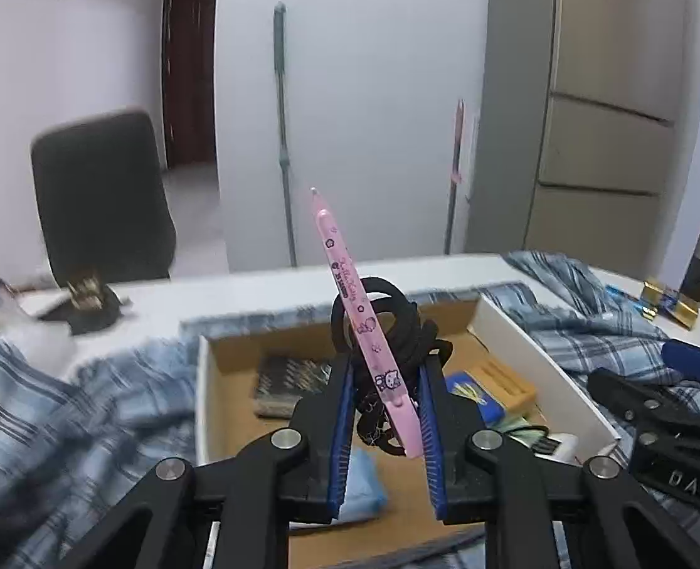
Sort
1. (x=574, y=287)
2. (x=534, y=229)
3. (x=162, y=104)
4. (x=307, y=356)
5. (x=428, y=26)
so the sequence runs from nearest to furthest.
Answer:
(x=307, y=356), (x=574, y=287), (x=534, y=229), (x=428, y=26), (x=162, y=104)

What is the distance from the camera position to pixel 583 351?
29.2 cm

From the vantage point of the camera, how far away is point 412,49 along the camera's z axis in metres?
1.140

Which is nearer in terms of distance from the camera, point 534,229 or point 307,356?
point 307,356

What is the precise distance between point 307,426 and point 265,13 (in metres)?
1.361

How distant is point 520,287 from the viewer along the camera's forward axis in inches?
16.62

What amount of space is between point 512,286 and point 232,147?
114.8 centimetres

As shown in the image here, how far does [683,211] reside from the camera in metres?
1.079

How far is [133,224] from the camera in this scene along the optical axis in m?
0.932

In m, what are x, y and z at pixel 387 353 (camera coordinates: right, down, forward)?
(0.011, 0.021, 0.114)

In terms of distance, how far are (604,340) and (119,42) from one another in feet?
11.492

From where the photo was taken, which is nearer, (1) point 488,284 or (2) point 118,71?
(1) point 488,284

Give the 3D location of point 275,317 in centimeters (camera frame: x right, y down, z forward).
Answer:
(-7.4, 3.2, 37.7)

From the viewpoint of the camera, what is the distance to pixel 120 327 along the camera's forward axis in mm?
358

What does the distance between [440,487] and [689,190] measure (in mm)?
1653

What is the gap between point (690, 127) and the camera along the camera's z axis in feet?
3.006

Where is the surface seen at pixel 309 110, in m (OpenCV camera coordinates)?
(-0.149, -0.593, 1.228)

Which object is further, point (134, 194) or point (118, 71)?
point (118, 71)

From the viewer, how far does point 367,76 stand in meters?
1.182

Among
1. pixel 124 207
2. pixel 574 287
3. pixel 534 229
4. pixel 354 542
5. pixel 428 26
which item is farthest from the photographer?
pixel 428 26

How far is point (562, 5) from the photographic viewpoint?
0.656m

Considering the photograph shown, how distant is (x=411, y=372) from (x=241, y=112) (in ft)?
4.296

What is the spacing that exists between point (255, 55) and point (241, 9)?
0.181 meters
